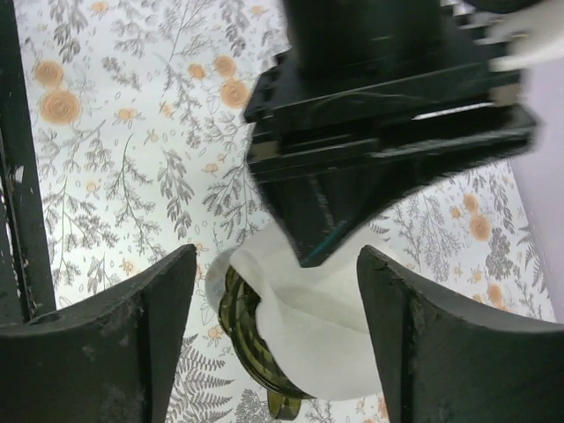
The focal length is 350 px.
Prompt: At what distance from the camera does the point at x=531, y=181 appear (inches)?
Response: 23

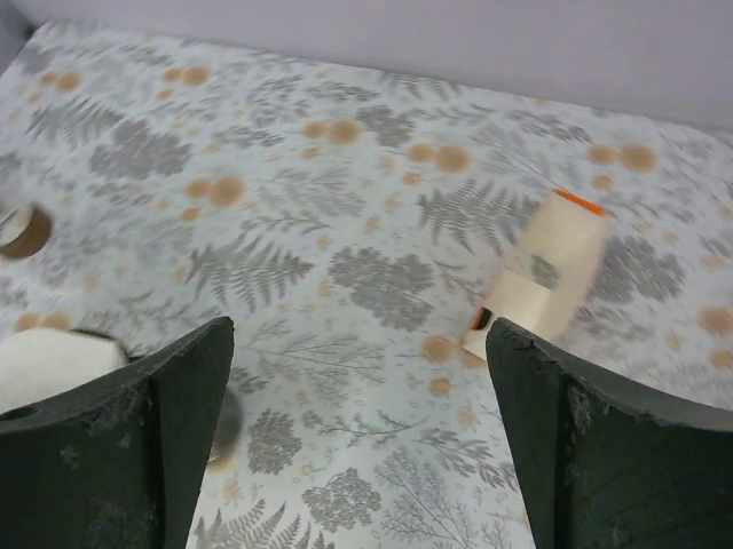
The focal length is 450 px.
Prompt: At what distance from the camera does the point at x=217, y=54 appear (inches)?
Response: 27

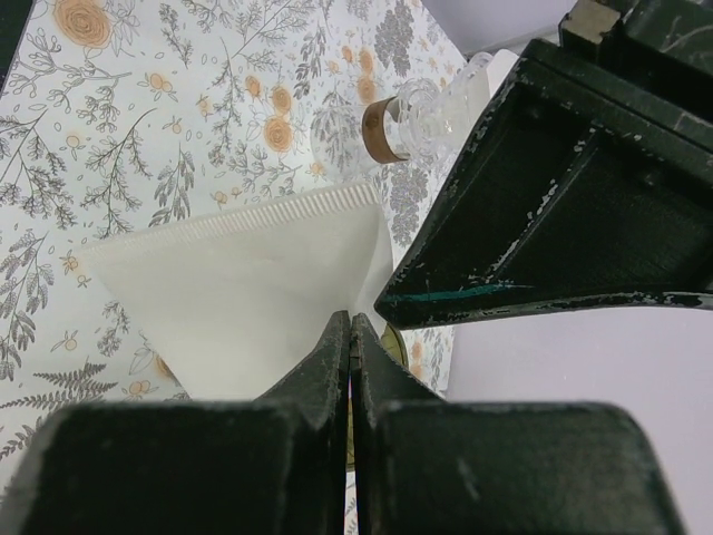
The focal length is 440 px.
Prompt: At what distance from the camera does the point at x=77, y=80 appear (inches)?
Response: 13

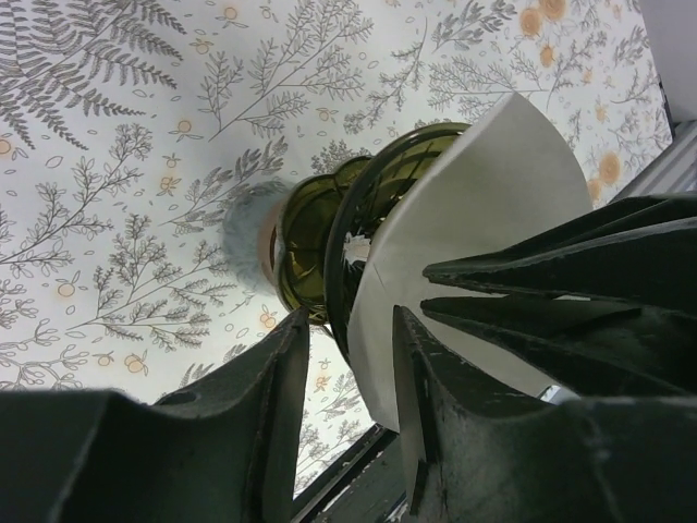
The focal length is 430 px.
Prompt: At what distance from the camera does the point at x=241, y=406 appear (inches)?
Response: 3

